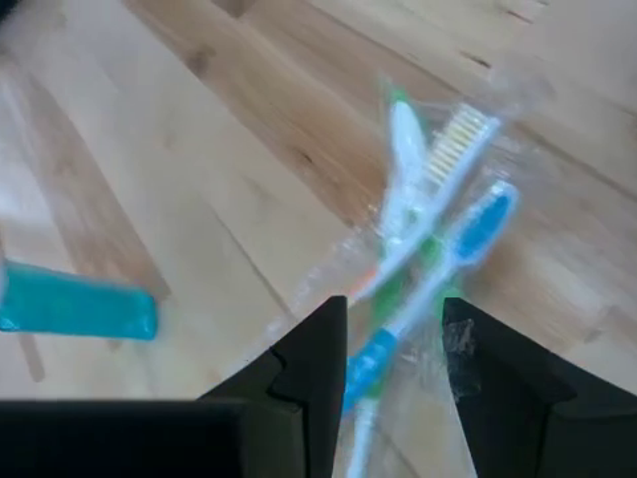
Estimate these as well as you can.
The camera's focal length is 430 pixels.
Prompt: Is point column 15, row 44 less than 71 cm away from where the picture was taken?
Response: Yes.

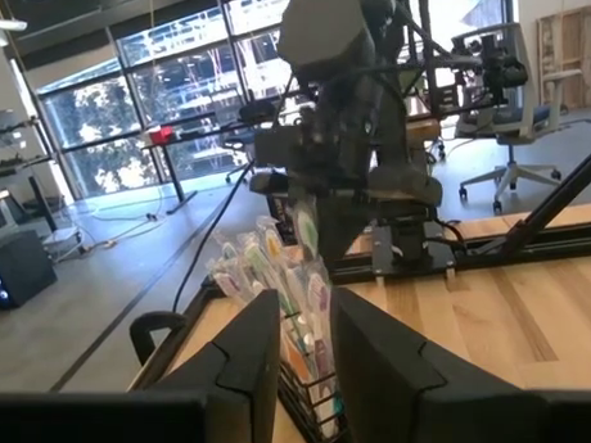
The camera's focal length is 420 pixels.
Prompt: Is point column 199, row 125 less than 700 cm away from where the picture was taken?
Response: Yes.

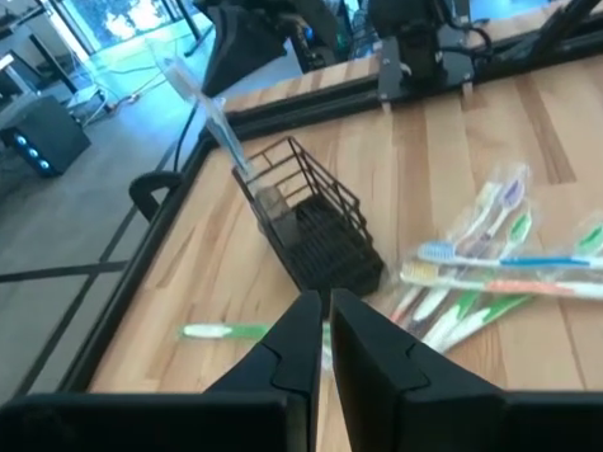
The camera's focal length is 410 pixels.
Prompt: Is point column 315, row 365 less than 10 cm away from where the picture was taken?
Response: Yes.

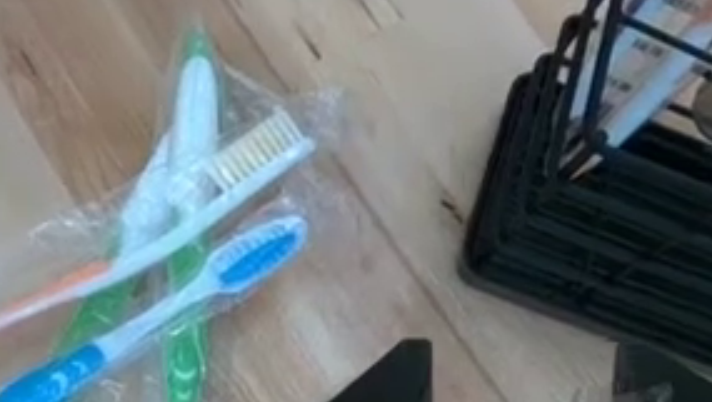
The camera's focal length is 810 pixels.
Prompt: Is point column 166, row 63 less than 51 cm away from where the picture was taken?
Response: Yes.

